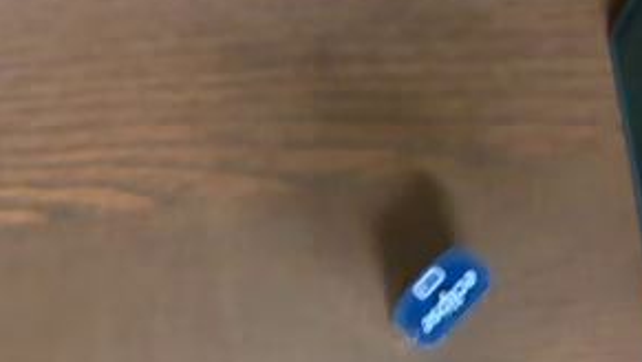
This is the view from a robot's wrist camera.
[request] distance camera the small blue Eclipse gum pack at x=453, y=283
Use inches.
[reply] 10.8 in
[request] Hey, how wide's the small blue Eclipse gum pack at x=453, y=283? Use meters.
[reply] 0.022 m
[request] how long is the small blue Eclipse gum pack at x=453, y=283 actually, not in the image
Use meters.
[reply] 0.039 m
